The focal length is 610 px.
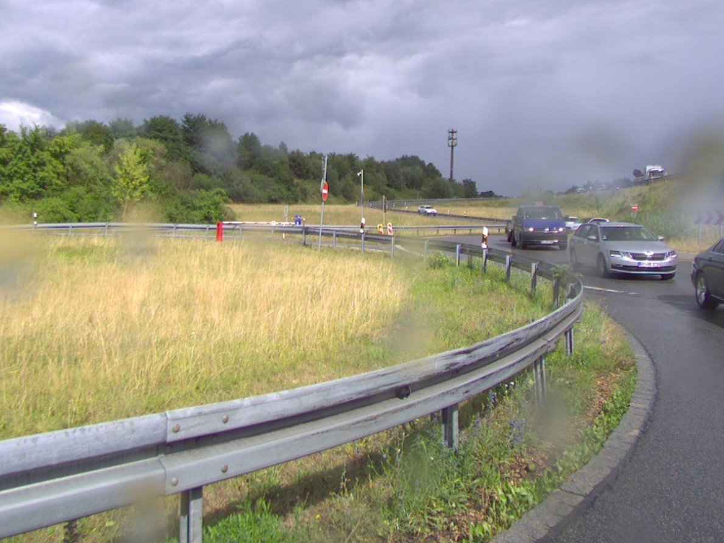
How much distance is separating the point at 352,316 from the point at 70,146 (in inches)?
2011

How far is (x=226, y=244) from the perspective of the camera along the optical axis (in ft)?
79.8

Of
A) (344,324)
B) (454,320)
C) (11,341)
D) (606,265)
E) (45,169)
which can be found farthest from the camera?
(45,169)

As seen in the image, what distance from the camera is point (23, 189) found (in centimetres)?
4650

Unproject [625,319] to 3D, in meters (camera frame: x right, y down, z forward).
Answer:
(4.16, 0.72, 10.42)

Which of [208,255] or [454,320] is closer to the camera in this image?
[454,320]

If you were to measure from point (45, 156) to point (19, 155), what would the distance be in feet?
6.68

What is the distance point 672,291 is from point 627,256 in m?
2.47

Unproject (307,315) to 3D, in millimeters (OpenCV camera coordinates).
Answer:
(-877, 666, 9644)

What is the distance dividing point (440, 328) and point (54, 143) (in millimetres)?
49654

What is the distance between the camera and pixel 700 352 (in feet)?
26.6

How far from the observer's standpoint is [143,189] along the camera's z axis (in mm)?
50909

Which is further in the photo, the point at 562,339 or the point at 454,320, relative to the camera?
the point at 454,320

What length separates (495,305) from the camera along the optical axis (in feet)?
38.3

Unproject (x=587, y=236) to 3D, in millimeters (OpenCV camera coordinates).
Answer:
(6625, -1031, 19053)

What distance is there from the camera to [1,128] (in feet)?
153

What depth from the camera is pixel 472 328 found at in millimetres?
9592

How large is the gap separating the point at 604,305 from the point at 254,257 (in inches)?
543

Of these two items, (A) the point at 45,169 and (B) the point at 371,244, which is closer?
(B) the point at 371,244

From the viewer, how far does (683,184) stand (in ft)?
240

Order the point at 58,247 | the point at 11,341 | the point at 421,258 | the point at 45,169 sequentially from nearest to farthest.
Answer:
the point at 11,341 → the point at 421,258 → the point at 58,247 → the point at 45,169

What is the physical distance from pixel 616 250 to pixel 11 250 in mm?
22058

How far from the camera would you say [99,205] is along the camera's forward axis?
1901 inches
